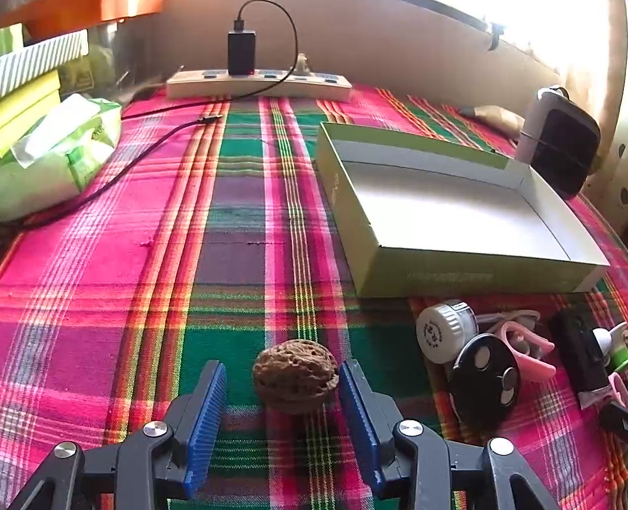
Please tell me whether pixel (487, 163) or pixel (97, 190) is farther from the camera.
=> Pixel (487, 163)
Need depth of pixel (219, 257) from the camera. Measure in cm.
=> 16.8 centimetres
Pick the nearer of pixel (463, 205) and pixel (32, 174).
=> Pixel (32, 174)
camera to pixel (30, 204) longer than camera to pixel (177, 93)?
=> No
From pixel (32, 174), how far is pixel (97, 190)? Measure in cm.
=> 5.6 centimetres
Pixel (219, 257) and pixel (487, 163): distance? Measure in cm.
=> 27.2 centimetres
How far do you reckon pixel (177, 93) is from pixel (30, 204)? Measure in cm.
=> 27.6 centimetres
